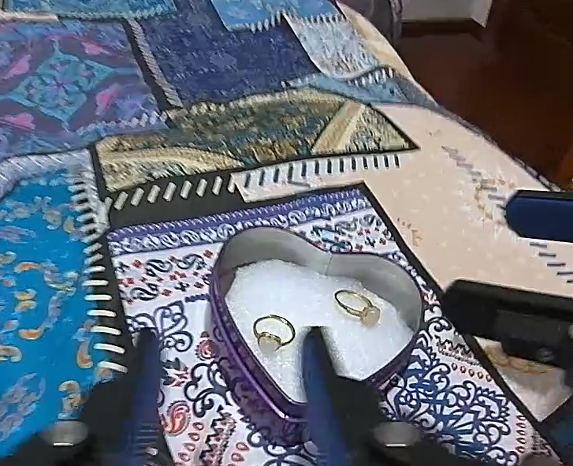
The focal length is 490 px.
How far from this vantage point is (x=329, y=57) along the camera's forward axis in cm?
59.8

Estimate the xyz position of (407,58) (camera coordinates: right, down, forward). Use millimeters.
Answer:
(492, -685, 1807)

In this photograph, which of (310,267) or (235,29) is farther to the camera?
(235,29)

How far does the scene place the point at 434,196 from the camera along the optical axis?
1.101 feet

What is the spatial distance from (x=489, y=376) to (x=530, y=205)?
110 millimetres

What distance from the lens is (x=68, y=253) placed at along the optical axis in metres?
0.27

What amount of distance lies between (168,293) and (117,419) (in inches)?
6.28

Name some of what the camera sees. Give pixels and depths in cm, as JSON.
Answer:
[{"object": "purple heart-shaped tin", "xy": [232, 343], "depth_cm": 19.6}]

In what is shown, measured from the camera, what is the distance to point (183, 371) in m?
0.22

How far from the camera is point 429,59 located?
183.1 cm

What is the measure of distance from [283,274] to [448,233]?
132mm

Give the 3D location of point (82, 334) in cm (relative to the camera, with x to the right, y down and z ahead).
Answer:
(-9.8, 5.0, 21.8)

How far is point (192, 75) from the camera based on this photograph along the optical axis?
52.7cm

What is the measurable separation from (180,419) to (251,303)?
62mm

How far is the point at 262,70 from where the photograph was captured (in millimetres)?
557

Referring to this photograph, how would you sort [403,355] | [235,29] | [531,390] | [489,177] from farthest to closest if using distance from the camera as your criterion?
[235,29]
[489,177]
[531,390]
[403,355]

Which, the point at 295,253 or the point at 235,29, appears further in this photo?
the point at 235,29

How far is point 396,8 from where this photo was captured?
1.49m
